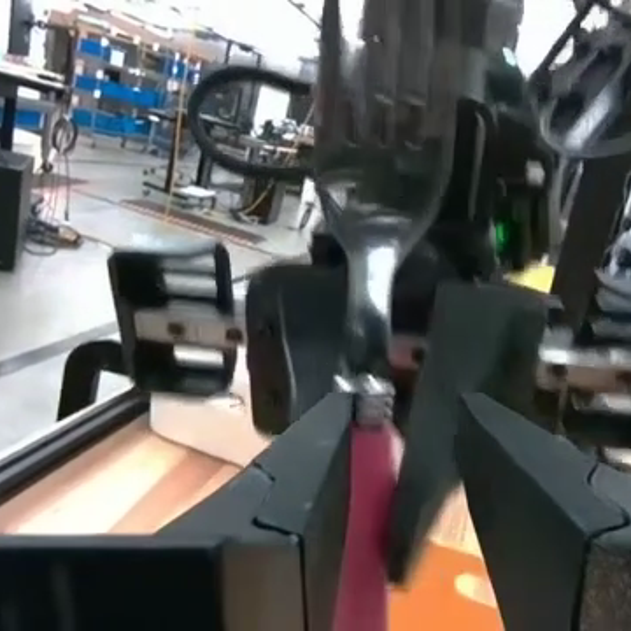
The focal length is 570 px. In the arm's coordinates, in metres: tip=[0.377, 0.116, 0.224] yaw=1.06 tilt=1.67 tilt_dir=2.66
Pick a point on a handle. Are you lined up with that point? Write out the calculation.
Handle: pixel (372, 482)
Spot straight below the gripper: (384, 508)
Error right in the picture ≈ -0.003 m
Error up in the picture ≈ 0.002 m
Picture right, in the arm's axes = (cos(yaw), sin(yaw)) = (cos(1.06), sin(1.06)) = (0.489, 0.872)
Picture up, in the arm's axes = (-sin(yaw), cos(yaw)) = (-0.872, 0.489)
Move = error right × picture right + error up × picture up = -0.003 × (0.489, 0.872) + 0.002 × (-0.872, 0.489) = (-0.003, -0.002) m
New position = tip + move = (0.377, 0.116) + (-0.003, -0.002) = (0.374, 0.114) m
Length of the move = √((-0.003)² + (-0.002)²) = 0.004 m
Lined up (within 0.02 m)? 0.004 < 0.02, so yes
